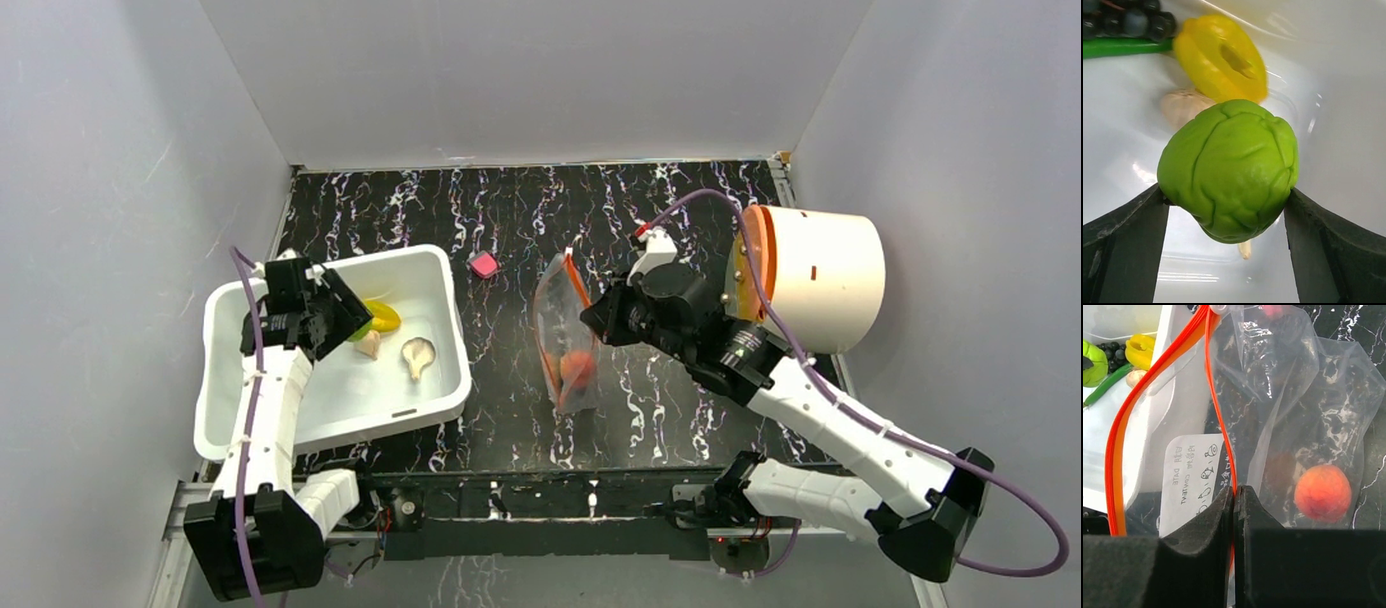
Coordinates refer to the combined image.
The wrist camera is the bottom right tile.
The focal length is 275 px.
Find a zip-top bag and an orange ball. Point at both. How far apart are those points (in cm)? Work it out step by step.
Zip-top bag: at (1299, 393), depth ≈ 37.0 cm
Orange ball: at (1323, 493), depth ≈ 34.3 cm
Gap in the image plane ≈ 13.5 cm
Depth gap = 37.0 - 34.3 = 2.7 cm
Distance = √(gap in the image plane² + depth gap²) = √(13.5² + 2.7²) = 13.8 cm
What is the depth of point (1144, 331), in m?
0.496
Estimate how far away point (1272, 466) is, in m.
0.384
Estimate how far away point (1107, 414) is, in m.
0.572
